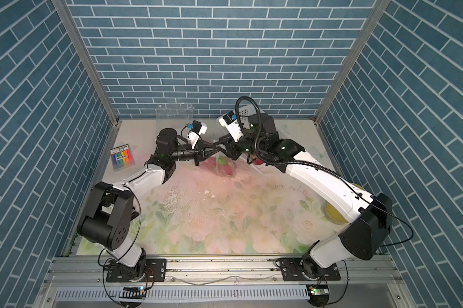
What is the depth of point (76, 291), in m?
0.716
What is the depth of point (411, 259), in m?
0.706
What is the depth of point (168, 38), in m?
0.912
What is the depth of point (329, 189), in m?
0.478
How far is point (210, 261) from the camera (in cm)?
78.6
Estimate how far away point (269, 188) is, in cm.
95.7
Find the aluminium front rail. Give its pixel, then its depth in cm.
(192, 282), 73.6 cm
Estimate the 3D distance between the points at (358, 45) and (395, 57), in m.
0.195
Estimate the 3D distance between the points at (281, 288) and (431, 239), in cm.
47.7
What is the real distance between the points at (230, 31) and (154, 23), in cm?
31.4
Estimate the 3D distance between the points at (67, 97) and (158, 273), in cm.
75.0
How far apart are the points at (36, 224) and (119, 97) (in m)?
0.687
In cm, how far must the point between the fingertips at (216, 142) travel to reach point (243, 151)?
12.6
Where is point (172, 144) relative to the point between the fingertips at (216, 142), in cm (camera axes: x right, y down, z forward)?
-14.4, 0.3, -7.0
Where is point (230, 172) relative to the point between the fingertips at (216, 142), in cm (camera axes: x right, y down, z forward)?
6.3, 12.9, 13.0
